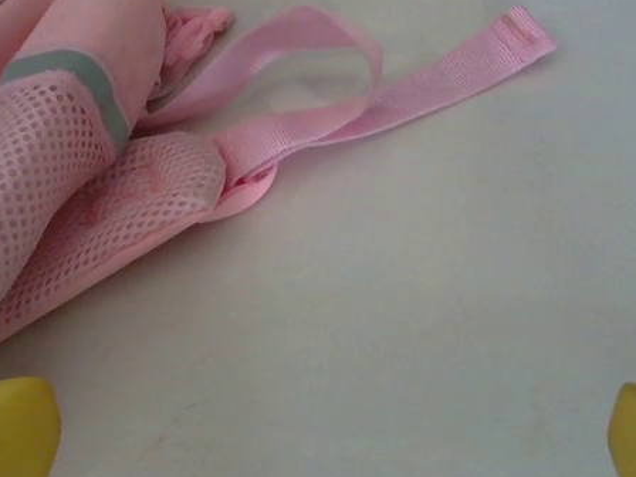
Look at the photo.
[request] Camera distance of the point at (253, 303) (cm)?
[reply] About 17.9 cm.
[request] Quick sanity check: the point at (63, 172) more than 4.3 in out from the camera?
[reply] Yes.
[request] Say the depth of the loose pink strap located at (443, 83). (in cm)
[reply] About 21.8 cm.
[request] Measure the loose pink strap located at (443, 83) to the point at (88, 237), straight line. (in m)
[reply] About 0.143 m.
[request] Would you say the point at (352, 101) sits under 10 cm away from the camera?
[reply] No.
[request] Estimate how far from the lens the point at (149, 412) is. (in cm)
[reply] About 16.6 cm.
